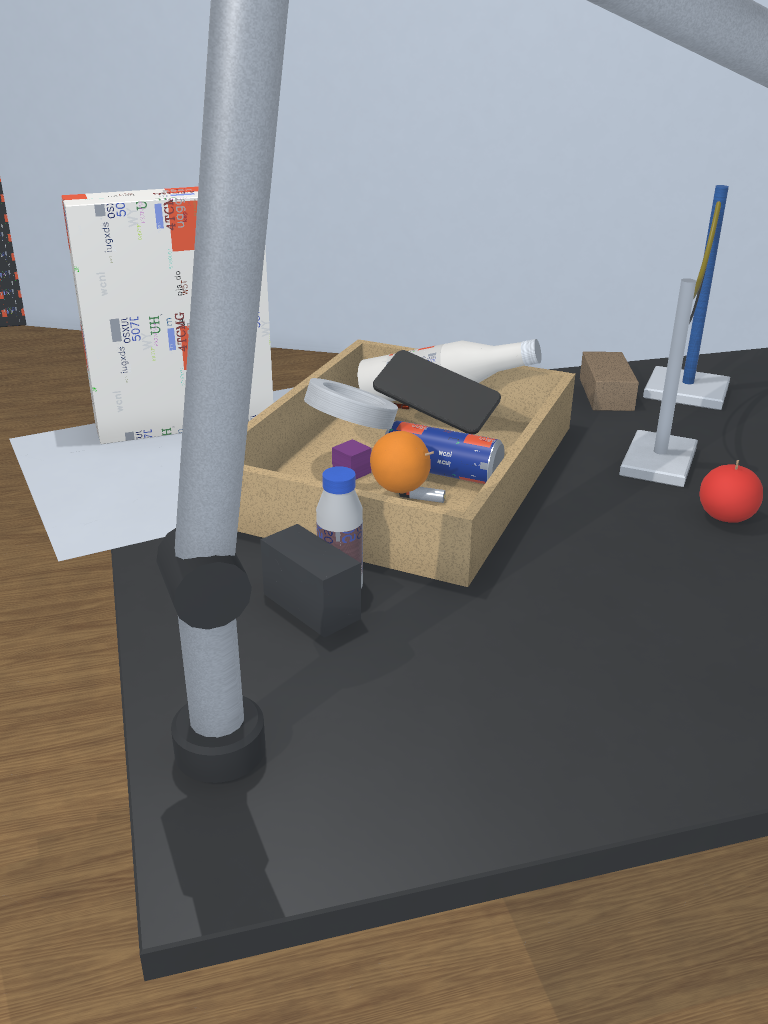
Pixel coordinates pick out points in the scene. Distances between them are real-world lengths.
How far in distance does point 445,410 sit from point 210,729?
55.0 cm

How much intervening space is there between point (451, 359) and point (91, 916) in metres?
1.04

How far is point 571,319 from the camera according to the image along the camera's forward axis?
11.309 ft

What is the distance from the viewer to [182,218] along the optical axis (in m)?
1.13

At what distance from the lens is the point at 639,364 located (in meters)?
1.47

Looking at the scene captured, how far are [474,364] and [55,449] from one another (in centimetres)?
52.4

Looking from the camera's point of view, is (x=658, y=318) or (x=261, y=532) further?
(x=658, y=318)

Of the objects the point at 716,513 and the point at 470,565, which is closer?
the point at 470,565

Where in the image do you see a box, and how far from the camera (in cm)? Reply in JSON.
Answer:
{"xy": [608, 381], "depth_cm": 130.5}

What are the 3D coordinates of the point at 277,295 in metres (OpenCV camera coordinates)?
(-0.393, -0.800, 3.644)

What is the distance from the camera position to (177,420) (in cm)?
124.1

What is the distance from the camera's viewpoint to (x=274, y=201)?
347.4 cm

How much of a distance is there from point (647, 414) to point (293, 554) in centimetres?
63.0

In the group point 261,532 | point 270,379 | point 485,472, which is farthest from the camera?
point 270,379

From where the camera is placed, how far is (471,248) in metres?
3.40

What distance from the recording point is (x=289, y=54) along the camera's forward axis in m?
3.23

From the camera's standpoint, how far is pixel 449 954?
1496mm

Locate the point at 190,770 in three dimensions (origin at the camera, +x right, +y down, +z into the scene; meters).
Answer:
(-0.142, 0.190, 0.725)
